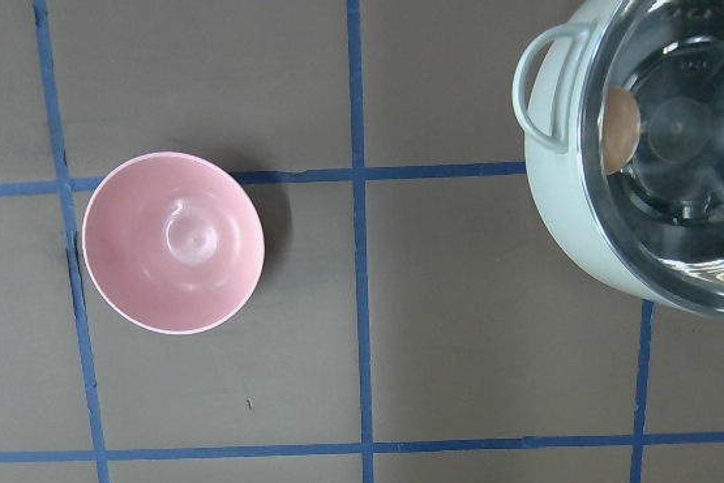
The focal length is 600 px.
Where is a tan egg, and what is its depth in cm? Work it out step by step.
Location: (621, 118)
Opposite edges: (620, 88), (620, 169)
Size in the image = 169 - 88 = 81 px
True size ≈ 5.3 cm
Depth = focal length · true size / size in the image = 600 · 5.3 / 81 = 39.3 cm
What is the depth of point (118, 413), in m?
0.535
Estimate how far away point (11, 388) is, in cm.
53.1
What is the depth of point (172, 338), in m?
0.519
